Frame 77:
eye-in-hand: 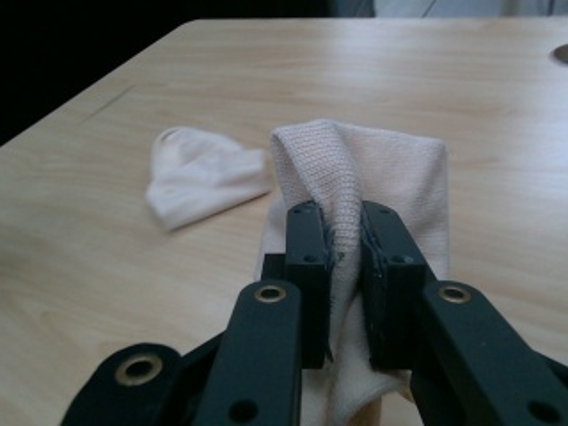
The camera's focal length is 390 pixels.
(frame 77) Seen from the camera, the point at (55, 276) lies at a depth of 11.2 in.
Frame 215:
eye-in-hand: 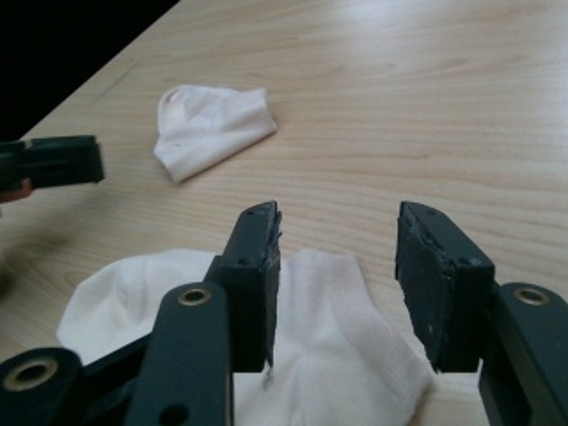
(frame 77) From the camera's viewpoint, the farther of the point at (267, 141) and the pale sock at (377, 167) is the point at (267, 141).
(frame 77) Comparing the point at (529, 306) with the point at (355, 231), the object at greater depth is the point at (529, 306).
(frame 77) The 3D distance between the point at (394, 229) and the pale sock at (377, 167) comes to 1.8 in.
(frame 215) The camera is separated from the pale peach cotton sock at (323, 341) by 6.3 in.
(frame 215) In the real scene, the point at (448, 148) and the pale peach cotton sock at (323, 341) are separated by 5.0 in, point to point.
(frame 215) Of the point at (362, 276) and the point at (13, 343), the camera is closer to the point at (362, 276).
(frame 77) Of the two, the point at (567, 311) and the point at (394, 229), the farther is the point at (567, 311).
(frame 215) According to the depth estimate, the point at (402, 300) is 6.4 in from the camera.
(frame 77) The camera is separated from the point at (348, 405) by 3.3 in.
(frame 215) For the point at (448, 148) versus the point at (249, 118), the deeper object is the point at (249, 118).
